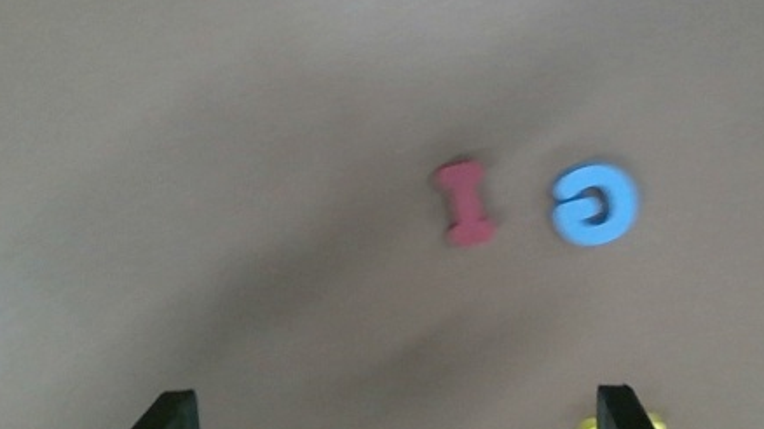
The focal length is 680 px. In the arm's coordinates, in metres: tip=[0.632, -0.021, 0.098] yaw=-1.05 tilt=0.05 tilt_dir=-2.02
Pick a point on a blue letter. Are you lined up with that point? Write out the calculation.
Blue letter: at (590, 218)
Spot straight below the gripper: (407, 262)
Error right in the picture ≈ 0.072 m
Error up in the picture ≈ 0.017 m
Picture right, in the arm's axes = (cos(yaw), sin(yaw)) = (cos(-1.05), sin(-1.05)) = (0.498, -0.867)
Picture up, in the arm's axes = (-sin(yaw), cos(yaw)) = (0.867, 0.498)
Move = error right · picture right + error up · picture up = 0.072 · (0.498, -0.867) + 0.017 · (0.867, 0.498) = (0.051, -0.054) m
New position = tip + move = (0.632, -0.021) + (0.051, -0.054) = (0.683, -0.075) m
Distance to move = √(0.051² + (-0.054)²) = 0.074 m
Lined up (within 0.02 m)? 0.074 ≥ 0.02, so no
